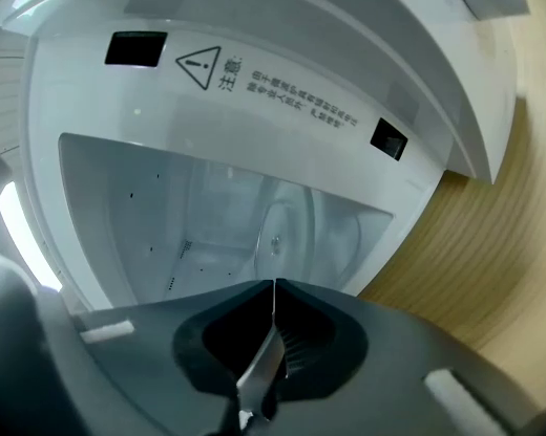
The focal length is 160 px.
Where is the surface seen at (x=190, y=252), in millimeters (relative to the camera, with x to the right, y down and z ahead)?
(-198, 84, 356)

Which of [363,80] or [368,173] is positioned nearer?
[363,80]

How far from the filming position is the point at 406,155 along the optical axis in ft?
0.195

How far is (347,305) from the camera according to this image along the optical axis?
73 mm

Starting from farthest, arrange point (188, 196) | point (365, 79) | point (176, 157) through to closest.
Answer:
point (188, 196) → point (176, 157) → point (365, 79)

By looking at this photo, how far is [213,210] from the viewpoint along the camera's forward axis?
1.131 feet

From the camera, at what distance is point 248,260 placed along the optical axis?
397 mm

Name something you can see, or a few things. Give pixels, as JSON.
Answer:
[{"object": "plate", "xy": [277, 239]}]

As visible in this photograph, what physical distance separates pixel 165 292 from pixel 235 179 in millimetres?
262

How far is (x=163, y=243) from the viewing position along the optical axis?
26.2 centimetres

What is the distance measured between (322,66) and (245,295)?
10.7cm

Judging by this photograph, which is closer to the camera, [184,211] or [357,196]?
[357,196]

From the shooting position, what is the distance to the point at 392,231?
3.44 inches

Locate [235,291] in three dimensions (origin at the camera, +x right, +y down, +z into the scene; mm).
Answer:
(-21, 43, 86)

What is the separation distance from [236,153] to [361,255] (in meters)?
0.103

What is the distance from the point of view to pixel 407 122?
50 millimetres

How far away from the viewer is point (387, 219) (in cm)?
8.5

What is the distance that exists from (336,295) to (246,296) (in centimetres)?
5.2
